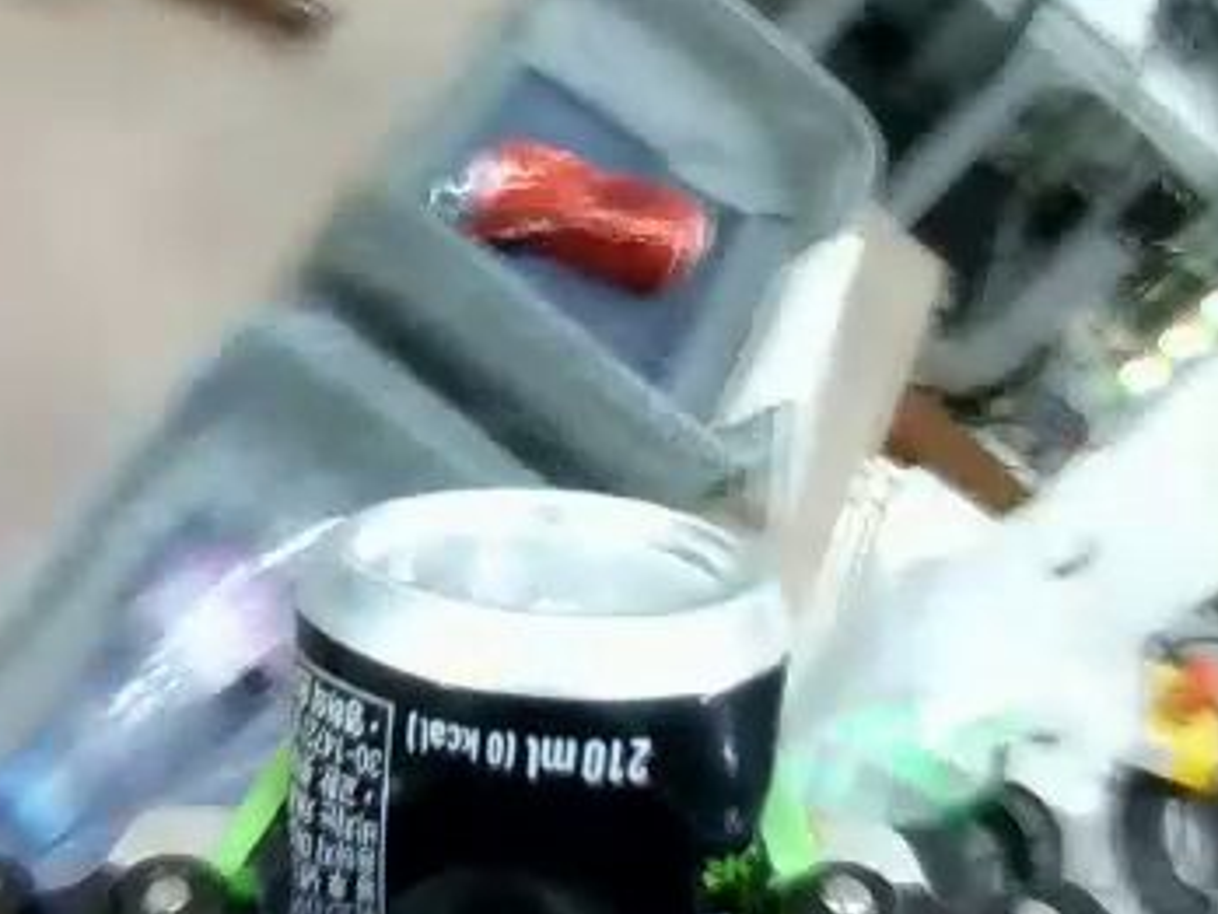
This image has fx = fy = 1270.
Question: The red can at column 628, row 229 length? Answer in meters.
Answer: About 0.130 m, I think.

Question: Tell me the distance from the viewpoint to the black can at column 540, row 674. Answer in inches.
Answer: It's about 4.2 in away.

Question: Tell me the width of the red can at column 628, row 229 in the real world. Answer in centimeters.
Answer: Around 5.3 cm, I'd say.

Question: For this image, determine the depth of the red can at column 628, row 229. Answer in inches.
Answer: The red can at column 628, row 229 sits about 25.0 in away.

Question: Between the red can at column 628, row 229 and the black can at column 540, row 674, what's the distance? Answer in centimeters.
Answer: Looks like 55.0 cm.

